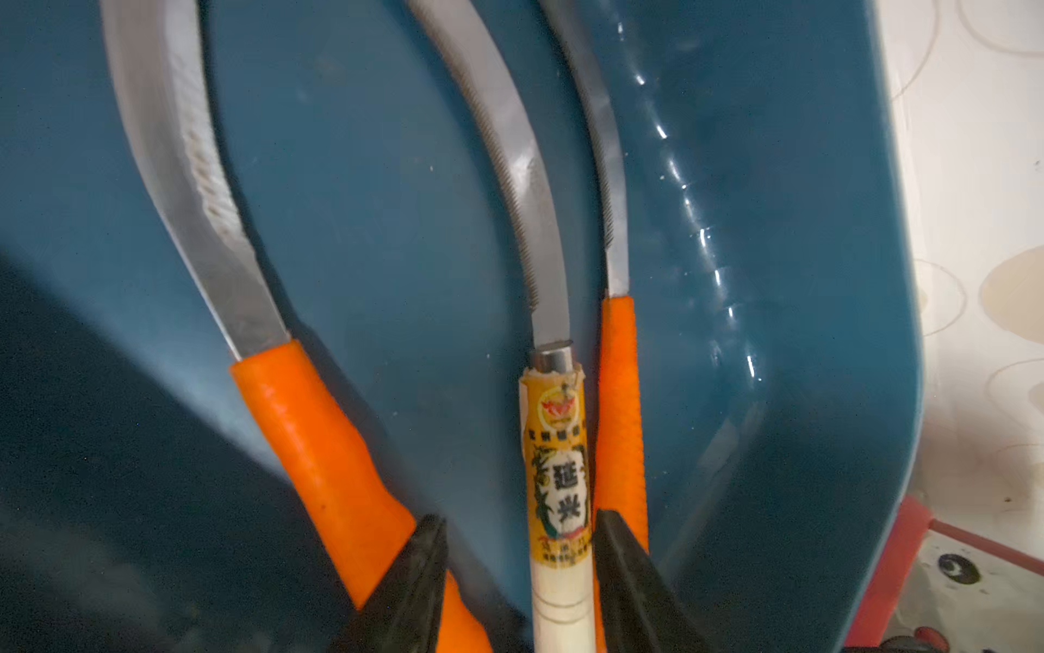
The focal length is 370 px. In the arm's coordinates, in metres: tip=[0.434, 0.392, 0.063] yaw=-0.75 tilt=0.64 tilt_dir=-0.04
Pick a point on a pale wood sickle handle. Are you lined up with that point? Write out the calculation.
Pale wood sickle handle: at (555, 498)
Where the gripper would land if lowered straight down: (472, 475)
Gap right in the picture: about 0.022 m
Gap up in the picture: about -0.004 m
Picture right, in the arm's axes = (cos(yaw), sin(yaw)) = (cos(-0.75), sin(-0.75)) = (0.732, -0.682)
Picture up, in the arm's axes = (-sin(yaw), cos(yaw)) = (0.682, 0.732)
Move = gap right * picture right + gap up * picture up = 0.022 * (0.732, -0.682) + (-0.004) * (0.682, 0.732) = (0.013, -0.018) m
New position = tip + move = (0.434, 0.392) + (0.013, -0.018) = (0.447, 0.374) m
Distance to move = sqrt(0.013^2 + (-0.018)^2) = 0.022 m
Lined up (within 0.02 m)? 0.022 >= 0.02, so no
